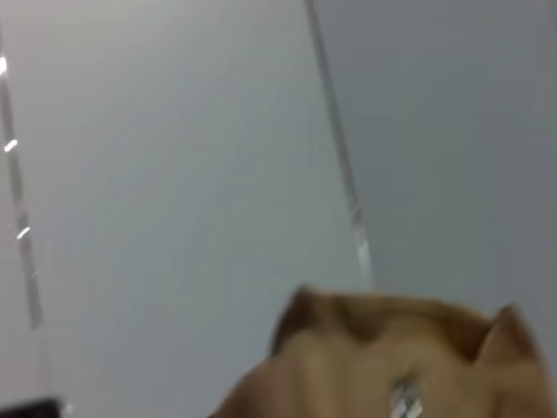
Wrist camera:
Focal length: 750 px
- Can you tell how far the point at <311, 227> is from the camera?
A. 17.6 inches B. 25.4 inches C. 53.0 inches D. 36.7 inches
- D. 36.7 inches
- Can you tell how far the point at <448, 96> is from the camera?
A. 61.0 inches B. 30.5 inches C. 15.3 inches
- B. 30.5 inches
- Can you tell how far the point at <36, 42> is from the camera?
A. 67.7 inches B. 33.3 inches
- B. 33.3 inches
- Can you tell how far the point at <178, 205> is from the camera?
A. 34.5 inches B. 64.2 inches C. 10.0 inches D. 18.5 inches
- A. 34.5 inches
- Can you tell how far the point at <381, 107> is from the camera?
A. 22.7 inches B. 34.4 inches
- B. 34.4 inches
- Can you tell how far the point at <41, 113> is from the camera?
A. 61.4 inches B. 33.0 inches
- B. 33.0 inches
